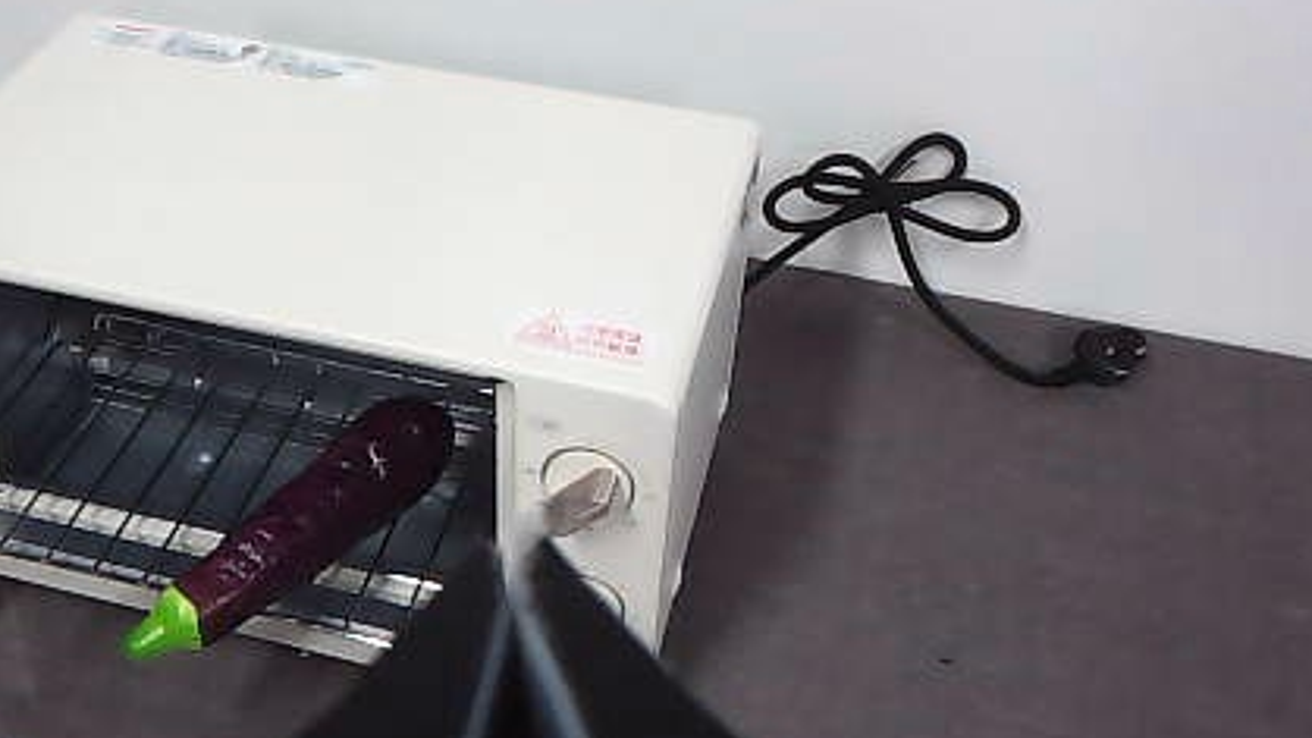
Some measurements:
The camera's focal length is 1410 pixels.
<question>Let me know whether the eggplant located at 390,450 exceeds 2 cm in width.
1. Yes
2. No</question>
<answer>1</answer>
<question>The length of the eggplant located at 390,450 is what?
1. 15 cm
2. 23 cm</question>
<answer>1</answer>
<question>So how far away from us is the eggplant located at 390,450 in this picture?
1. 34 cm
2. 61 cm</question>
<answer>2</answer>
